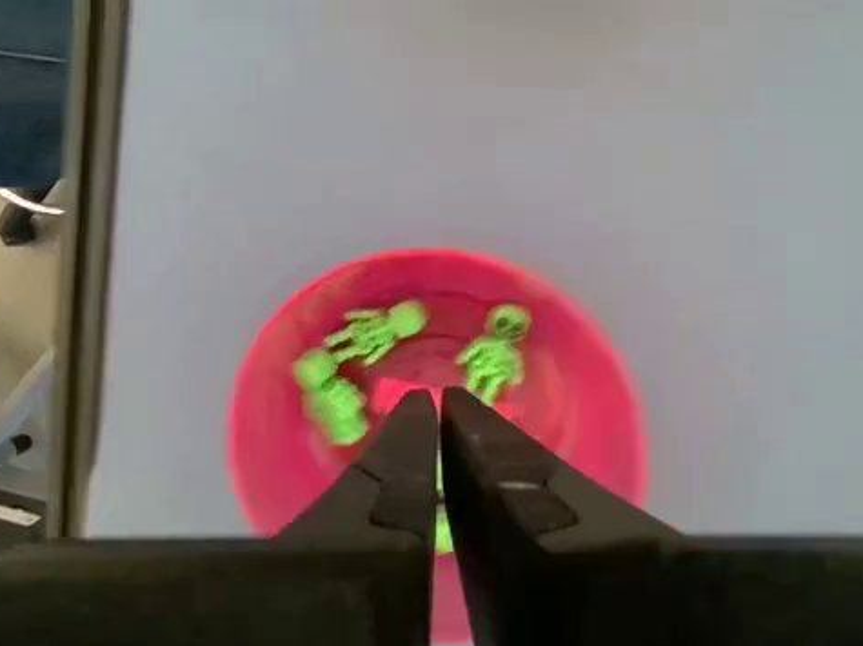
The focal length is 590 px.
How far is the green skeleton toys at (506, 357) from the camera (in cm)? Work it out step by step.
Physical size ~ 1.7 cm
Edges: (478, 336), (522, 369)
Size in pixels = sqrt((522 - 478)**2 + (369 - 336)**2) = 55 px
Depth = focal length * physical size / size in pixels = 590 * 1.7 / 55 = 18.2 cm
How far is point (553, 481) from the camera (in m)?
0.069
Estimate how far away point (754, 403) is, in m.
0.188
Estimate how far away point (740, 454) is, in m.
0.192
